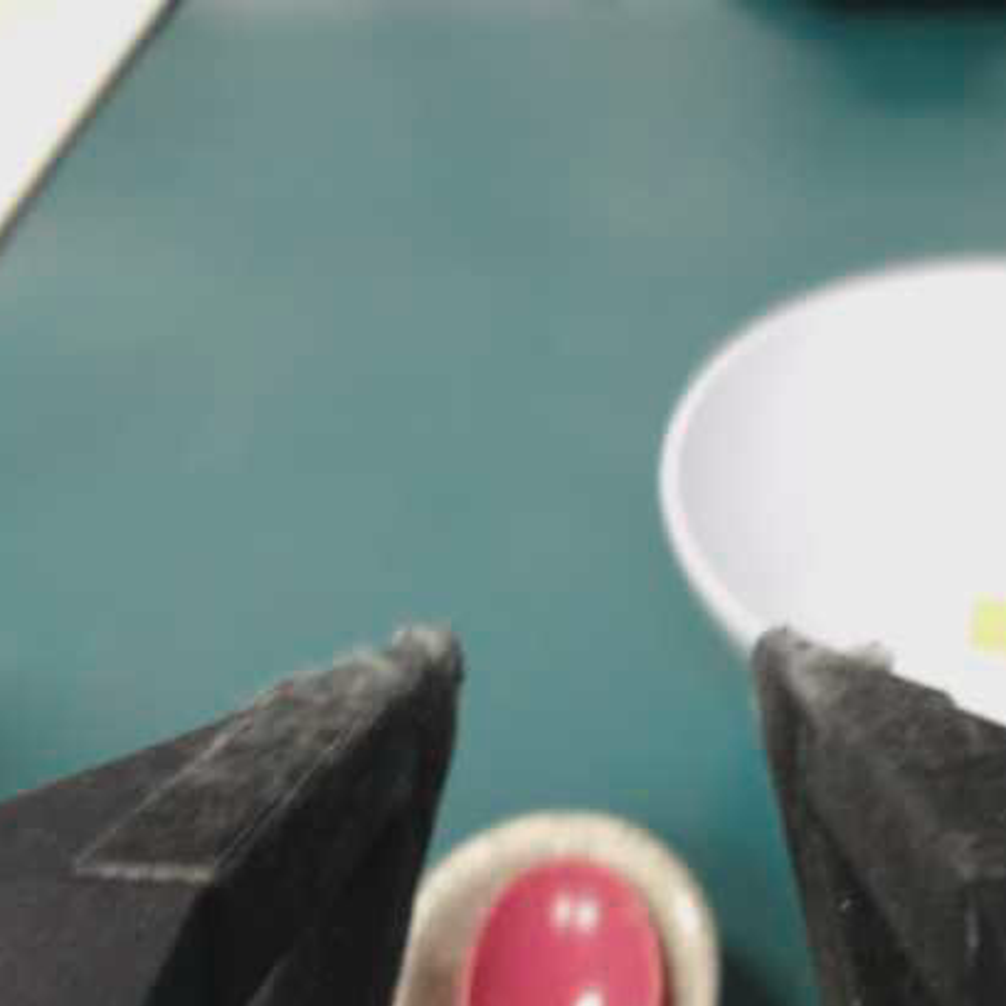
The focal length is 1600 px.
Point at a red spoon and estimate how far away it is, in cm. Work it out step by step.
Pixel: (563, 987)
Opposite edges: (464, 999), (664, 999)
Apparent span = 664 - 464 = 200 px
Physical span ~ 3.9 cm
Depth = focal length * physical span / apparent span = 1600 * 3.9 / 200 = 31.2 cm
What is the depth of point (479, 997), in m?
0.308
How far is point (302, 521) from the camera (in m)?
0.448
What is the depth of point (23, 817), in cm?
9.6
